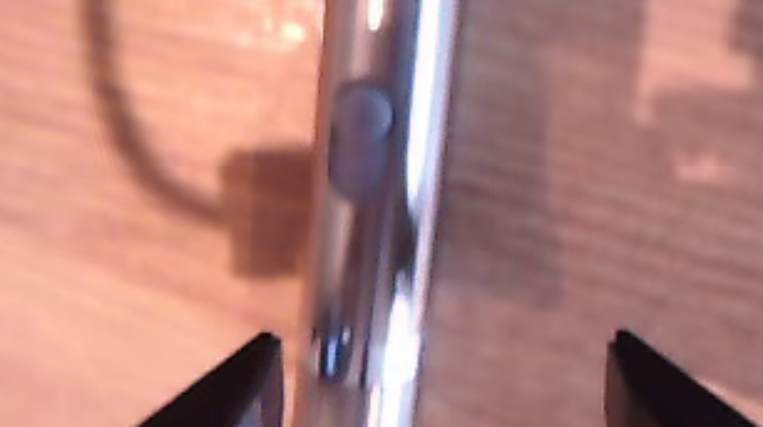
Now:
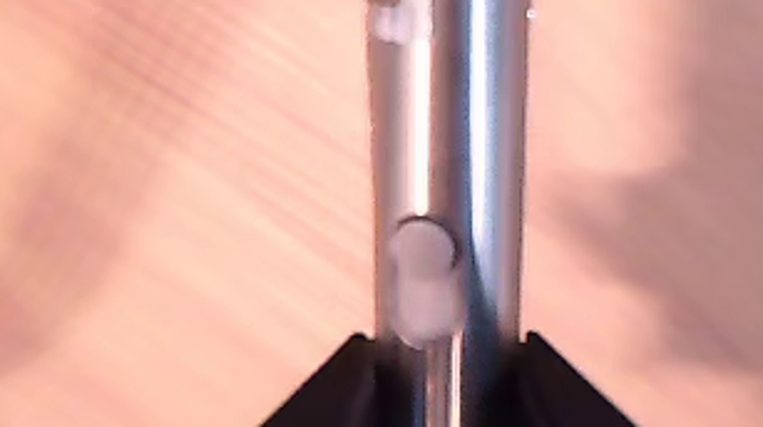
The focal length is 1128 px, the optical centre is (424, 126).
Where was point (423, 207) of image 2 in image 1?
moved
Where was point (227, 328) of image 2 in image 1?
out of view
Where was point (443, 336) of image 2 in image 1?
moved
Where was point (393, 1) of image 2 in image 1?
moved
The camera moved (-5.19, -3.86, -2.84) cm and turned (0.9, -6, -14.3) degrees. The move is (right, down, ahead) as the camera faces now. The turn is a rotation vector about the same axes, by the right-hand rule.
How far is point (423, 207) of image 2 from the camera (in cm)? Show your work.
Same point in image 1: it moved, so can't triangulate
Depth ≈ 10.7 cm
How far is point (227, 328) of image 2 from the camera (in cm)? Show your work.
Same point in image 1: out of view, so can't triangulate
Depth ≈ 20.8 cm
